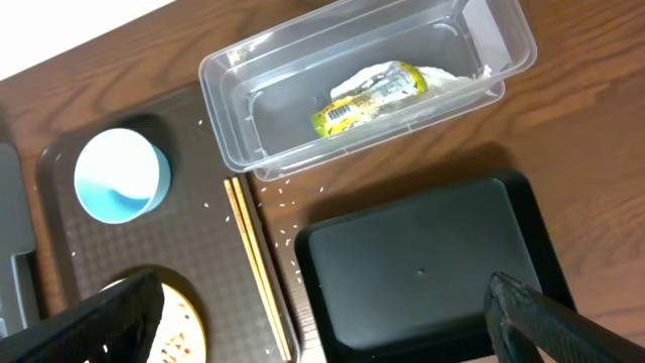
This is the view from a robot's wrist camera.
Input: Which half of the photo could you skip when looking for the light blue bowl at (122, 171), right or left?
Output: Right.
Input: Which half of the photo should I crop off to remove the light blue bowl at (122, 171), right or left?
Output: Left.
